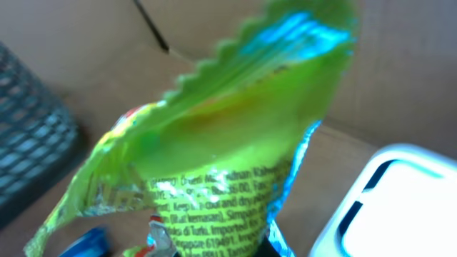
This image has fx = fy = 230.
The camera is 273 millimetres above the table.
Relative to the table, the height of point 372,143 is 0 millimetres.
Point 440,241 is 78 millimetres above the table.
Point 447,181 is 89 millimetres above the table.
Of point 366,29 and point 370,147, point 366,29 is higher.
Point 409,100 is 79 millimetres above the table.
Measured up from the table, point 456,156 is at 26 millimetres.
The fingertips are 185 millimetres off the table.
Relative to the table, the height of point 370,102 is 59 millimetres.
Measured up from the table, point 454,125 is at 65 millimetres.
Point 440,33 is 149 millimetres above the table.
